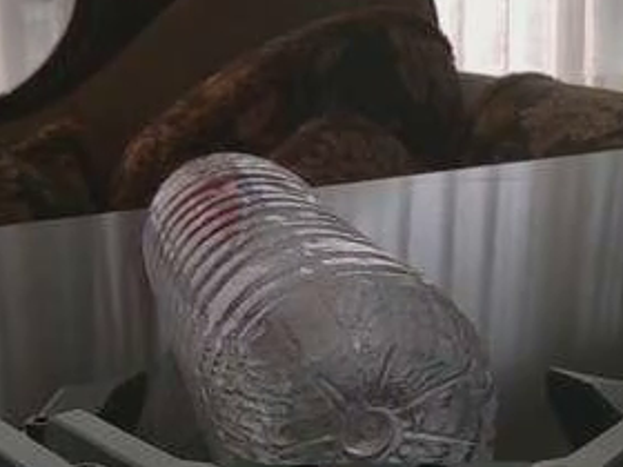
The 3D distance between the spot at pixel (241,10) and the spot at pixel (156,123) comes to 32.8 centimeters.
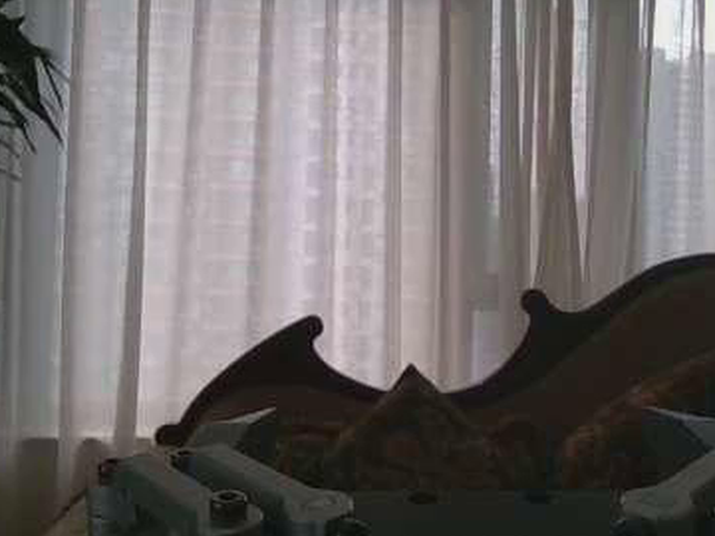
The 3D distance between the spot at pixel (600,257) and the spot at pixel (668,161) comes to 41.0 centimeters.
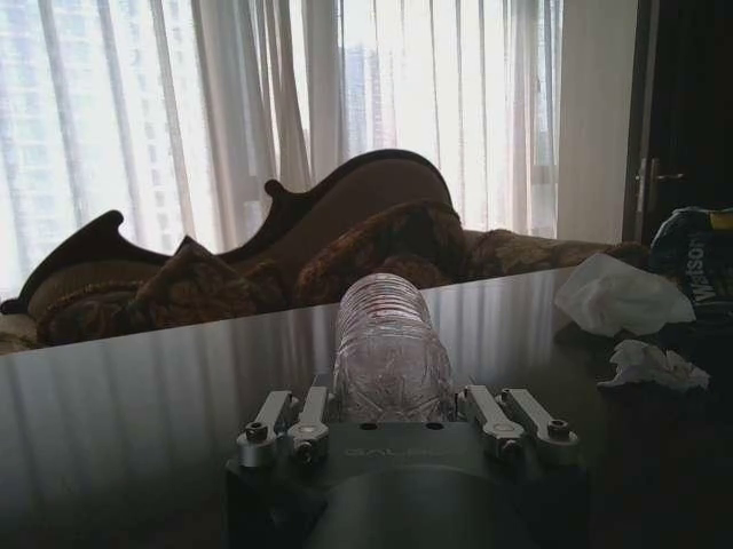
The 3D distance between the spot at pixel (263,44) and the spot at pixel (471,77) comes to 122.0 centimeters.
